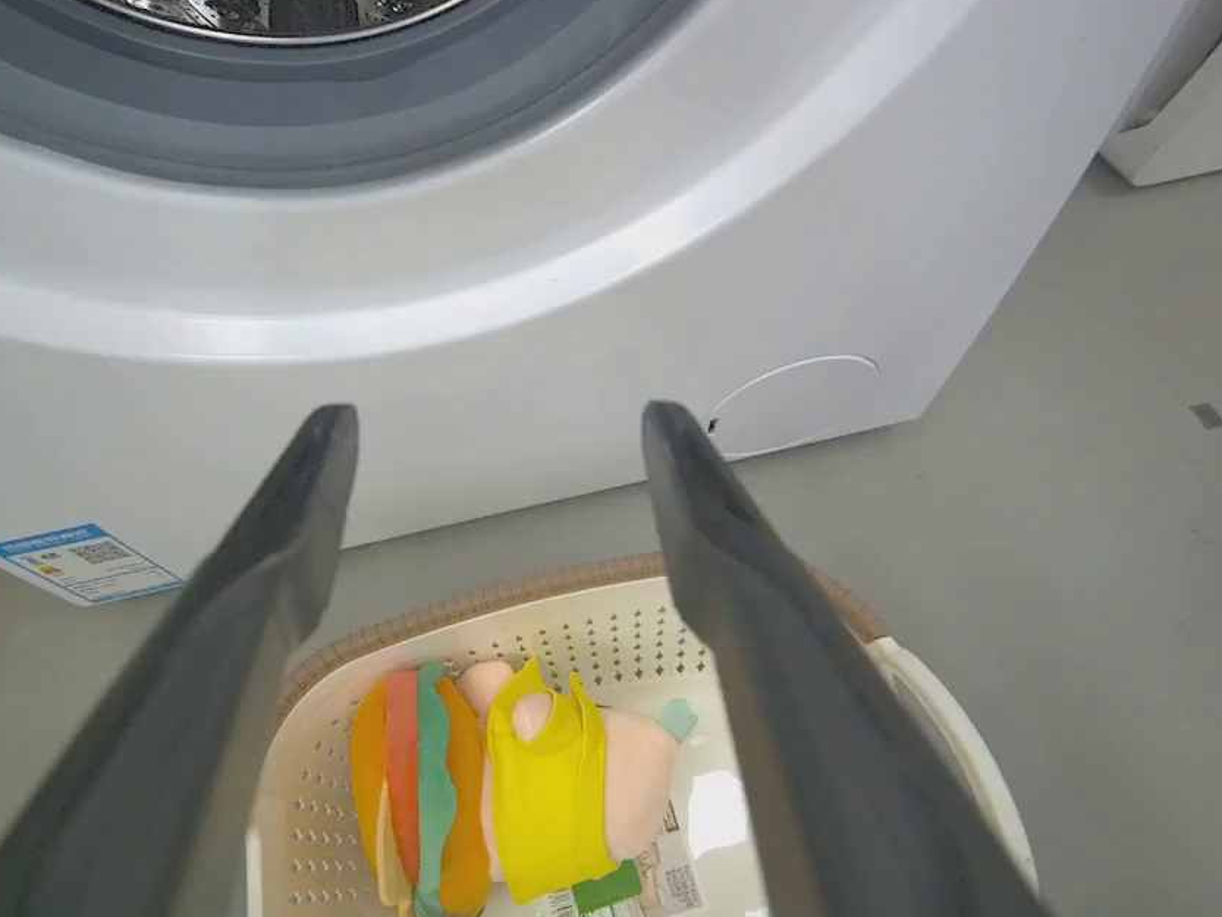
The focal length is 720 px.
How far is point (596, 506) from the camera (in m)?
0.52
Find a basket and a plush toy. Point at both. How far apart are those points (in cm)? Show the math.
Basket: pixel (584, 618), depth ≈ 36.2 cm
Plush toy: pixel (512, 776), depth ≈ 33.2 cm
Difference in the image plane ≈ 7.4 cm
Depth difference = 36.2 - 33.2 = 3.0 cm
Distance = sqrt(difference in the image plane^2 + depth difference^2) = sqrt(7.4^2 + 3.0^2) = 8.0 cm
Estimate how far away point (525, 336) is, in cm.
34.0
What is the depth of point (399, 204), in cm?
29.2
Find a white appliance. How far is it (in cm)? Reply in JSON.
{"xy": [62, 207], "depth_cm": 26.6}
